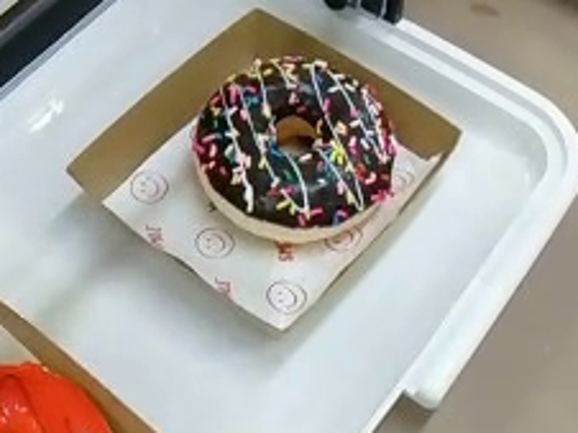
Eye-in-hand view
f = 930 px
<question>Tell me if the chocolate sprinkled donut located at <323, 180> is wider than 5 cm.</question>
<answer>yes</answer>
